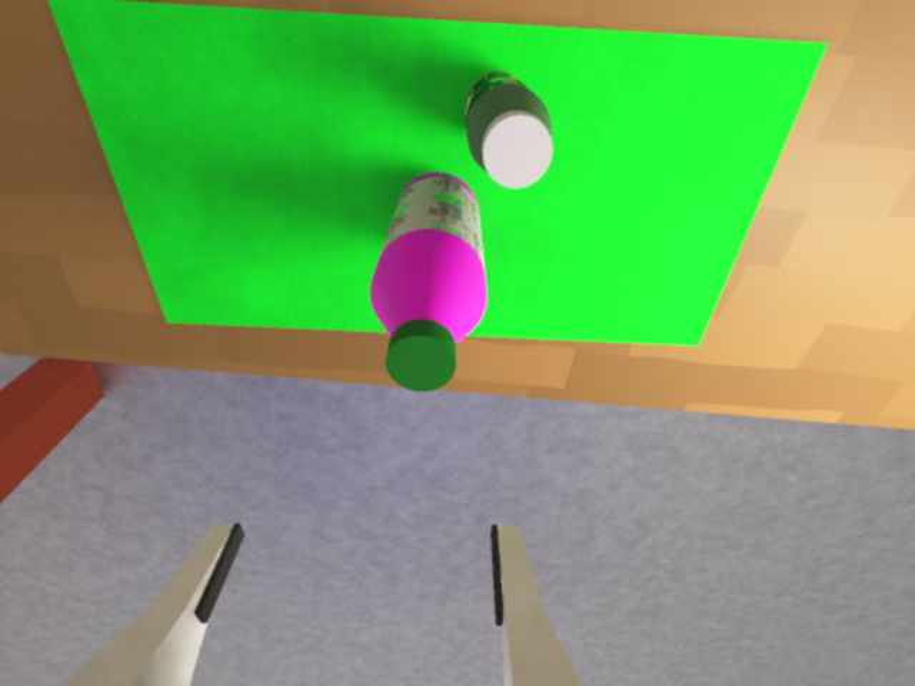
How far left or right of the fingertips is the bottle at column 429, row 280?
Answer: right by 0.4 in
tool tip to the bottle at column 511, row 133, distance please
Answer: 6.4 in
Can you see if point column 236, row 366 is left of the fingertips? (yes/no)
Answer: yes
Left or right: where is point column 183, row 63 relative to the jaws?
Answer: left
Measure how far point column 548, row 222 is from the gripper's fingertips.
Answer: 11.5 in
